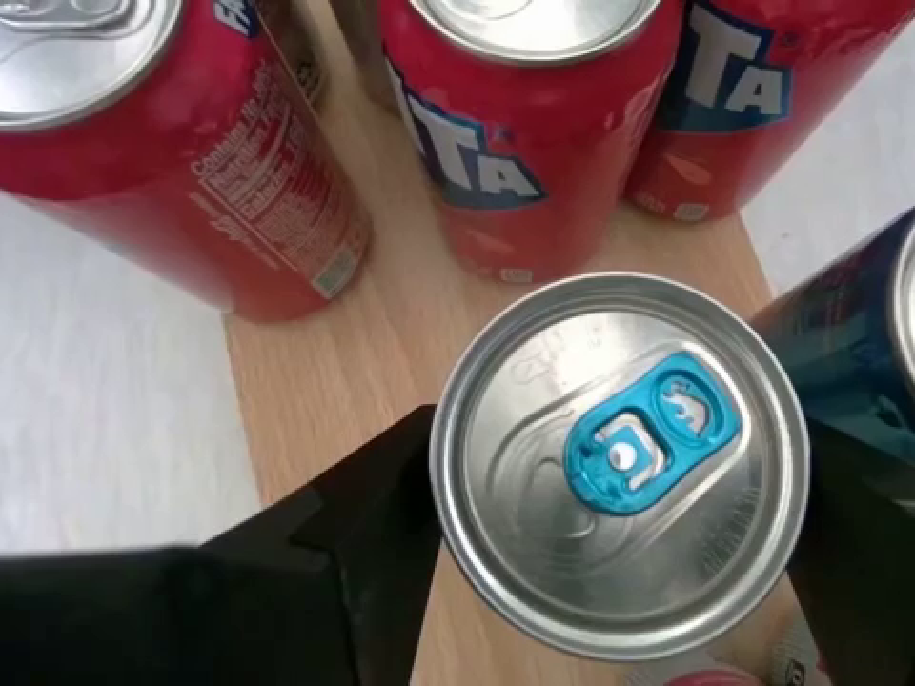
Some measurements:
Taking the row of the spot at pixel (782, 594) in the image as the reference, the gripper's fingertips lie above it.
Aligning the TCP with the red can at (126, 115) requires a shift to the left.
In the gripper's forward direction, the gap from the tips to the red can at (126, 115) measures 2 centimeters.
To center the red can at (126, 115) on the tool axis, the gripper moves 8 centimeters left and 6 centimeters up.
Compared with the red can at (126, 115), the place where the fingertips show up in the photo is lower.
